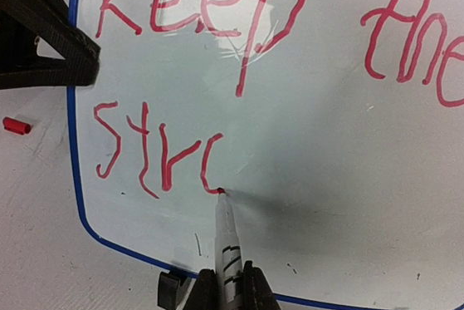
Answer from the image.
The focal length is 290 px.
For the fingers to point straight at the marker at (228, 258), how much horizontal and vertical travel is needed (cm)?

Correction is 0.2 cm to the left and 0.4 cm up.

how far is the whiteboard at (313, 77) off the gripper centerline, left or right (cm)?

Roughly 3.3 cm to the right for the whiteboard.

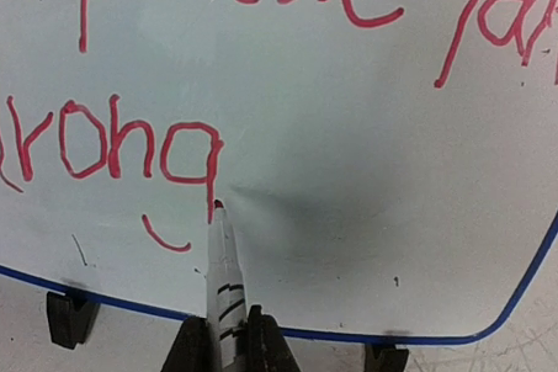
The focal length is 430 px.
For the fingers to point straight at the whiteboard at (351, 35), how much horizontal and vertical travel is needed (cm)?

Correction is 3.6 cm to the right and 5.7 cm up.

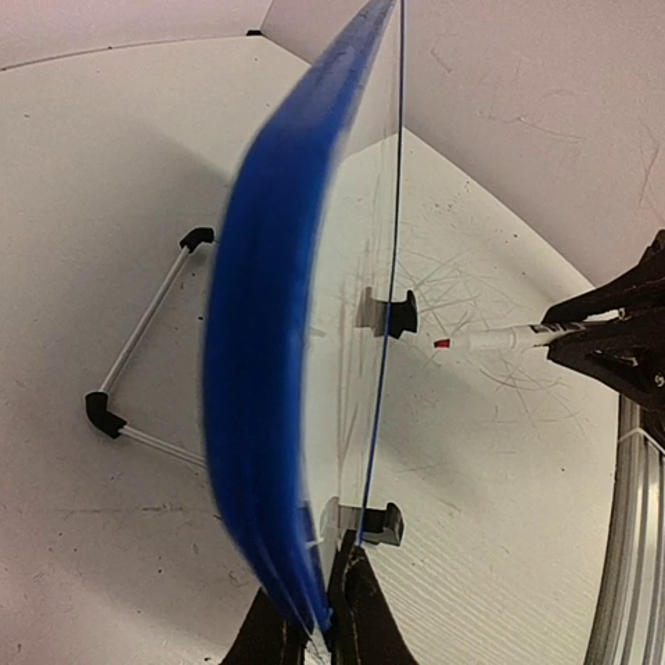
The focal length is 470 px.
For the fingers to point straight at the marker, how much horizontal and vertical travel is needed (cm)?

Correction is 9.6 cm to the right and 0.0 cm up.

